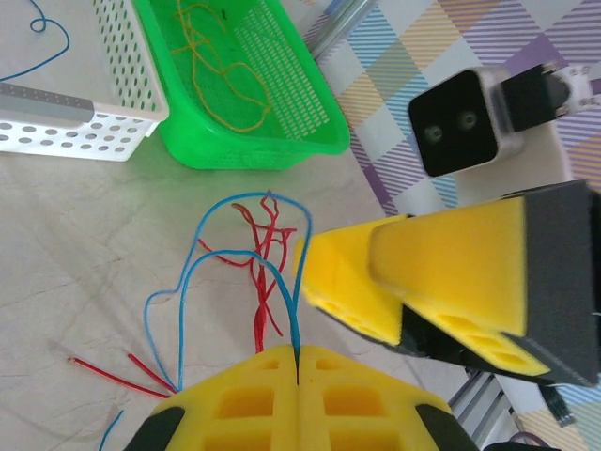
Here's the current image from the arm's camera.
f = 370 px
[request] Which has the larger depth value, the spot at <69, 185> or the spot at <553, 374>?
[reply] The spot at <69, 185>.
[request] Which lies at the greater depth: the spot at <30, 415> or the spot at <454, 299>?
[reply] The spot at <30, 415>.
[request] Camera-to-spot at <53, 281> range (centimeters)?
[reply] Roughly 27.5 cm.
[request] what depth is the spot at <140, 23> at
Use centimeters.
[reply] Roughly 35.3 cm.
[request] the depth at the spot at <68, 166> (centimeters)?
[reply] Roughly 32.6 cm.
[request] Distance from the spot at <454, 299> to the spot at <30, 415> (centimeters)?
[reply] Roughly 27.0 cm.
